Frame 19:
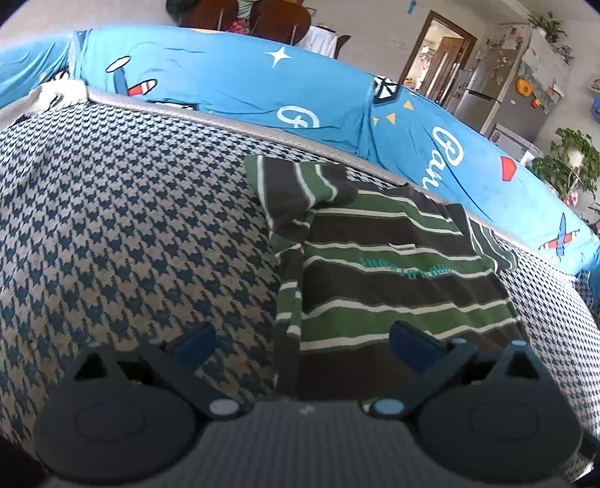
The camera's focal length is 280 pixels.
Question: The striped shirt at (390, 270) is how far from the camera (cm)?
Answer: 29.6 cm

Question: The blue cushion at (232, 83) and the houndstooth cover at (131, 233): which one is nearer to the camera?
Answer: The houndstooth cover

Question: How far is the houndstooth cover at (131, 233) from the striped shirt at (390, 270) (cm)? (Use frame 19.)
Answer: 26.5 cm

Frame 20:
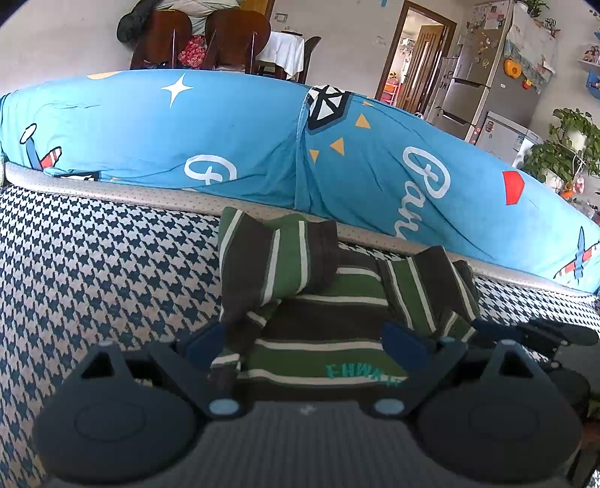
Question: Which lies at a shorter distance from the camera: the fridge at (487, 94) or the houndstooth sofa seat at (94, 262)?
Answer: The houndstooth sofa seat

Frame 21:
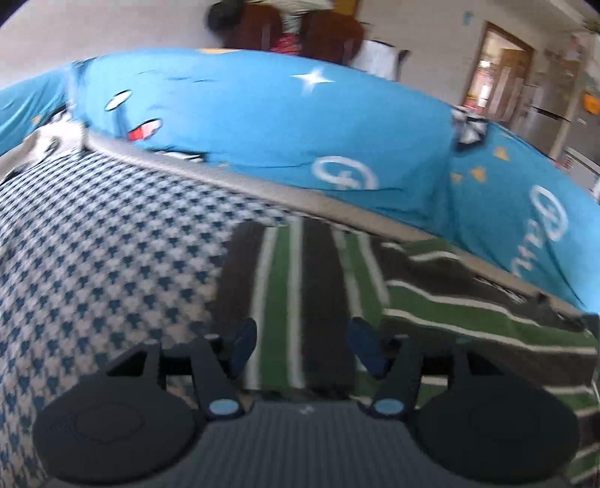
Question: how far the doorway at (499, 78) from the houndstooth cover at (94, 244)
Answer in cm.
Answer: 498.6 cm

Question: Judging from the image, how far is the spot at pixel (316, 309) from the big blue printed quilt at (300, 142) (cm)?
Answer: 21.4 cm

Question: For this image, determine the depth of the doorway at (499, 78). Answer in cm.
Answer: 286.0 cm

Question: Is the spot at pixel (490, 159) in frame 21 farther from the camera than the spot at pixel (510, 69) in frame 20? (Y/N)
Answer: N

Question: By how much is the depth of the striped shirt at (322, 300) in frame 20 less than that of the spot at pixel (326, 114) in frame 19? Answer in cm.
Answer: 18.7 cm

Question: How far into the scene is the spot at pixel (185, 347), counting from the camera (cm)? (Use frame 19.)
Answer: 10.2 cm

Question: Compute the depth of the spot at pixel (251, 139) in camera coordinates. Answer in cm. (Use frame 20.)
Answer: 33.0 cm

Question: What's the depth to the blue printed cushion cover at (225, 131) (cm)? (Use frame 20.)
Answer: 32.6 cm

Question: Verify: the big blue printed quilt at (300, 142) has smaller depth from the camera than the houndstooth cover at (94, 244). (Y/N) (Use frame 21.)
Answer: N

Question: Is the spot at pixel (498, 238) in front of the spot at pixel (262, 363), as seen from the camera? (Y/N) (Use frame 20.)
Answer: N

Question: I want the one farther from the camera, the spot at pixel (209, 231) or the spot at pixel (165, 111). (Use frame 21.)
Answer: The spot at pixel (165, 111)

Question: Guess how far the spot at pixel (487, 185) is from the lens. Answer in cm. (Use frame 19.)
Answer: 49.9 cm

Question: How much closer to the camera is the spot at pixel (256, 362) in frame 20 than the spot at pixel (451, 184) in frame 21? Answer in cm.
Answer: 8.8 cm

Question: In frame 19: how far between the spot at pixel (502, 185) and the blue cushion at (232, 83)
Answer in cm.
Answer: 60.0 cm

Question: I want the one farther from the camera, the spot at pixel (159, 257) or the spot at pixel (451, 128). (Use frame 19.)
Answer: The spot at pixel (451, 128)

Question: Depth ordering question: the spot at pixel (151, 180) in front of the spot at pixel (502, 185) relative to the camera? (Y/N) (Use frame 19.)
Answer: Y

